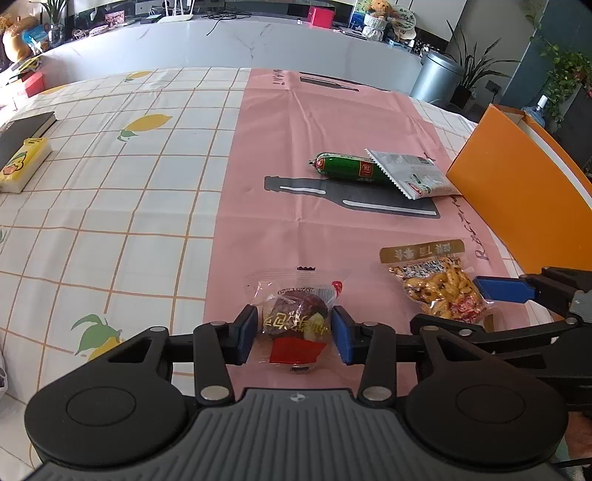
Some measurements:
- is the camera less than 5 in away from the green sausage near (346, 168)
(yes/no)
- No
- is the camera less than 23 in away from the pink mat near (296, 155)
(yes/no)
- Yes
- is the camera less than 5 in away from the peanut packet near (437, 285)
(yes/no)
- No
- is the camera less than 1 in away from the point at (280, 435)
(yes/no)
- No
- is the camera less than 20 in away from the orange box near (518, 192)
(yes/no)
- Yes
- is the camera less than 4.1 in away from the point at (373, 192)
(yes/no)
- No
